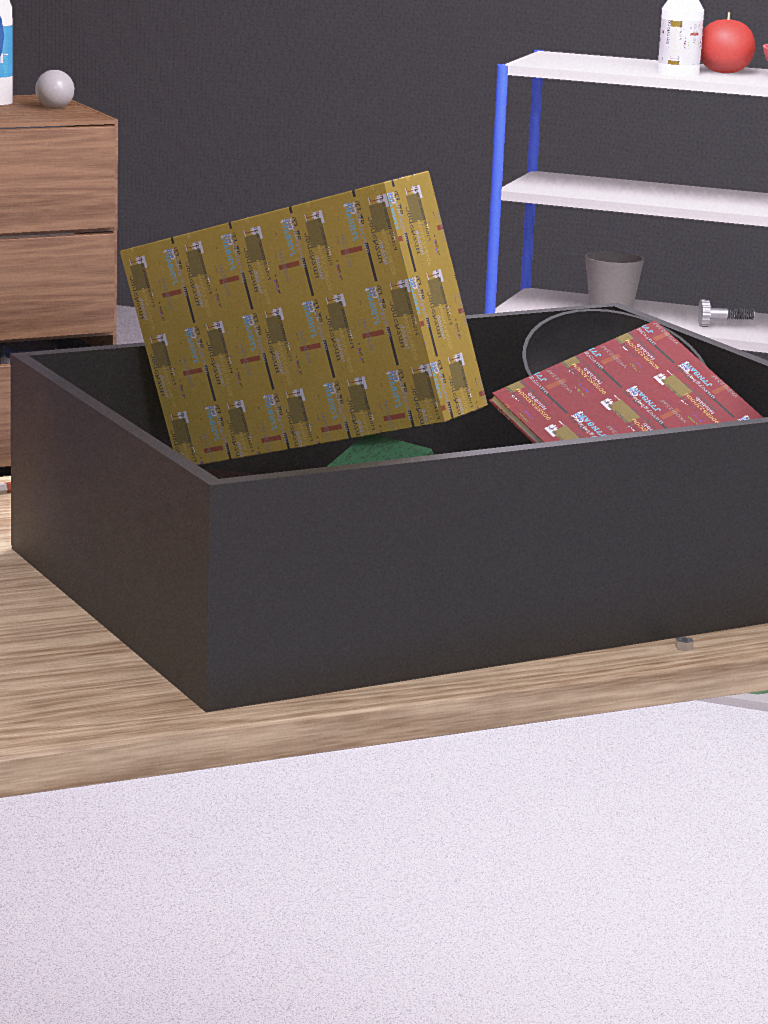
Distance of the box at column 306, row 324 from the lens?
1.99 m.
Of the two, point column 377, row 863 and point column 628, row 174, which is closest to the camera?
Point column 377, row 863.
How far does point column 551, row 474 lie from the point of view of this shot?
1.89 m.
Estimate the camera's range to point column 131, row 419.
2.14 m.
